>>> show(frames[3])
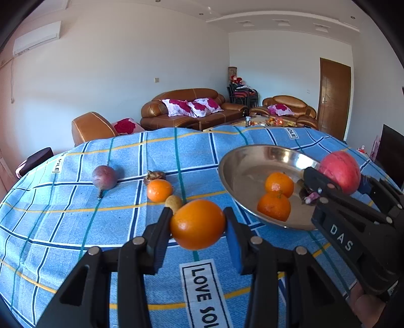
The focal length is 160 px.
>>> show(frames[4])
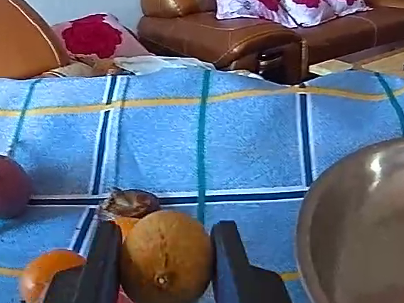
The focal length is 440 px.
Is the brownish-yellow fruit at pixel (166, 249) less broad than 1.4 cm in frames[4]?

nope

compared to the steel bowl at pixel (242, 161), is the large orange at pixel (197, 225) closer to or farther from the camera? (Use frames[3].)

closer

